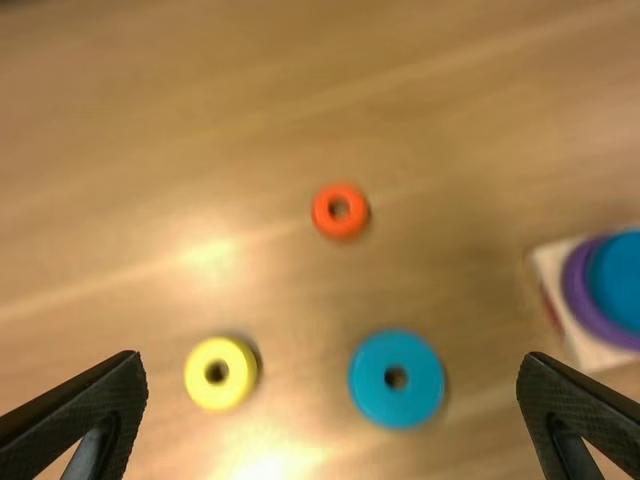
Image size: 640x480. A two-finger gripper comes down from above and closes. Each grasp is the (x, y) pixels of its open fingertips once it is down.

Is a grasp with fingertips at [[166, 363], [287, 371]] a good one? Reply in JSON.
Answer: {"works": true}

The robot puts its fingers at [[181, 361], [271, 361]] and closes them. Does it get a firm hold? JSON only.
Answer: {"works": true}

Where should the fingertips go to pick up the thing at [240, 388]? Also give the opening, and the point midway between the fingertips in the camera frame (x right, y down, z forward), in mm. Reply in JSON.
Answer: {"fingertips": [[222, 424], [227, 324]], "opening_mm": 66, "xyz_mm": [-68, 93, 270]}

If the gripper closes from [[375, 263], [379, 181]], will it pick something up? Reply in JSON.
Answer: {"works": false, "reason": "slips"}

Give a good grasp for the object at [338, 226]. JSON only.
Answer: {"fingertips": [[299, 219], [380, 213]]}

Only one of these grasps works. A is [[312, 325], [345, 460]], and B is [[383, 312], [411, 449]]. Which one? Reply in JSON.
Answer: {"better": "B", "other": "misses"}

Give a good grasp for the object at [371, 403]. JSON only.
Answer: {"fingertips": [[384, 443], [402, 318]]}

